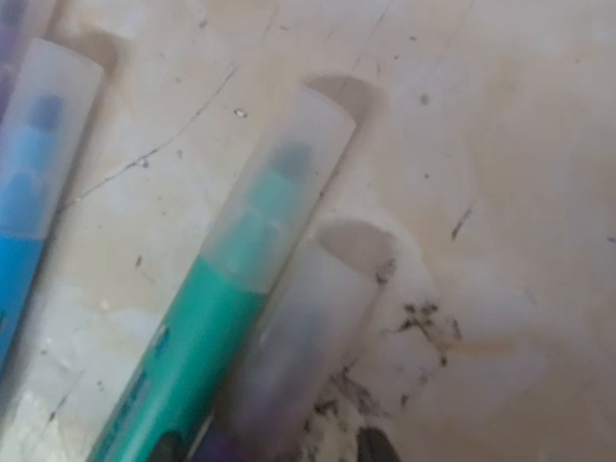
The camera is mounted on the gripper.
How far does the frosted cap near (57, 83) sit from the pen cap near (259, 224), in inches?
about 1.9 inches
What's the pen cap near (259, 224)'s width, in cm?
about 1.5 centimeters
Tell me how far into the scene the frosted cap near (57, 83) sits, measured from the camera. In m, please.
about 0.116 meters
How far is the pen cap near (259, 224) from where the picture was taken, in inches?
about 4.3 inches
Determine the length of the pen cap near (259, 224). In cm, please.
about 3.9 centimeters
